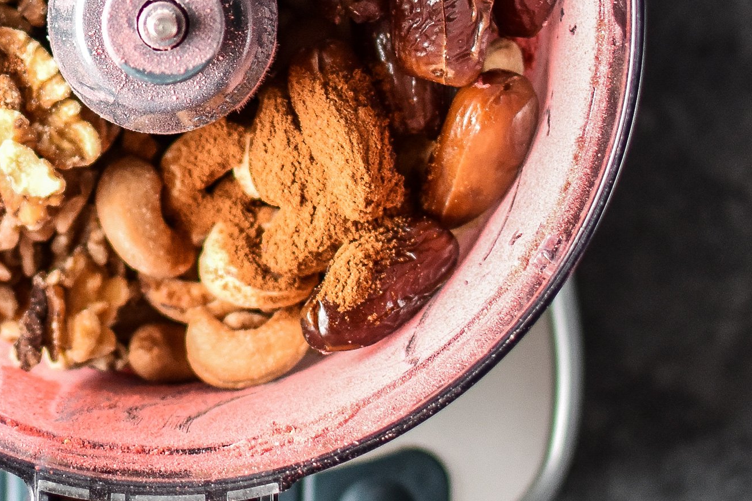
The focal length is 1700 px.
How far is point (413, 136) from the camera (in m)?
0.325
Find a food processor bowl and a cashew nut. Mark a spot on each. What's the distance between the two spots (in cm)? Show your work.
Food processor bowl: pixel (91, 401), depth ≈ 32.9 cm
Cashew nut: pixel (200, 173), depth ≈ 32.3 cm
Gap across the image ≈ 4.9 cm
Depth gap = 32.9 - 32.3 = 0.6 cm
Straight-line distance = √(gap across the image² + depth gap²) = √(4.9² + 0.6²) = 4.9 cm
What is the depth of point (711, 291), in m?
0.427
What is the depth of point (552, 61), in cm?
32.6
